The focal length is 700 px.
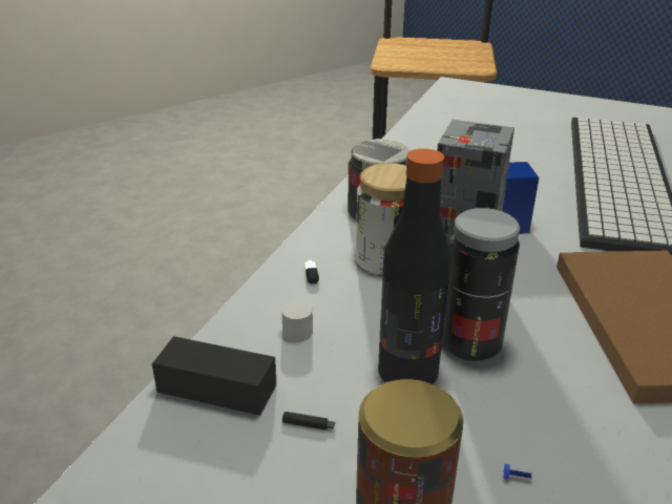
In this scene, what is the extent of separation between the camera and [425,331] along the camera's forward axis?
631 millimetres

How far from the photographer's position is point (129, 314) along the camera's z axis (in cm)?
199.2

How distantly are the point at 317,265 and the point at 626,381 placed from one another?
369mm

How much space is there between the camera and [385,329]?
0.647 metres

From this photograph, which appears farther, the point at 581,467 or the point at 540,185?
the point at 540,185

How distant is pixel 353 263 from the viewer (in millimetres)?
858

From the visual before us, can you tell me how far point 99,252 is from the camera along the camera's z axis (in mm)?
2270

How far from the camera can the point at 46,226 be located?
2412mm

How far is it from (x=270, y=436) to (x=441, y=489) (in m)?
0.183

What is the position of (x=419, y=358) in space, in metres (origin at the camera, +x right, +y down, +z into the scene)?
(0.077, 0.099, 0.647)

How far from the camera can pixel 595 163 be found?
3.500ft

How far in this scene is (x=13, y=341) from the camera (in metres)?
1.887

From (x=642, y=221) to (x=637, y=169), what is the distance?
0.165 m

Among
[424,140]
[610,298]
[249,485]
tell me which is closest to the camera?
[249,485]

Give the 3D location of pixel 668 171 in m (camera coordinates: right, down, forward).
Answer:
(0.515, -0.124, 1.083)

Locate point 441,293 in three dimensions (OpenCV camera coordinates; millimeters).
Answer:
(93, 37, 617)

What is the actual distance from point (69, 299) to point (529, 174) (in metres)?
1.572

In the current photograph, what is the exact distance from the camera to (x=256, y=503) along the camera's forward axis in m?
0.559

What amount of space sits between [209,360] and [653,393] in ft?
1.355

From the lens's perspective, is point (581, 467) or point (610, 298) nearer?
point (581, 467)

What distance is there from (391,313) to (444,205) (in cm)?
16.4

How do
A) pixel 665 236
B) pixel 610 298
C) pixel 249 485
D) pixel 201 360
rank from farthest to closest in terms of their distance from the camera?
1. pixel 665 236
2. pixel 610 298
3. pixel 201 360
4. pixel 249 485

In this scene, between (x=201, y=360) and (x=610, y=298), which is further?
(x=610, y=298)
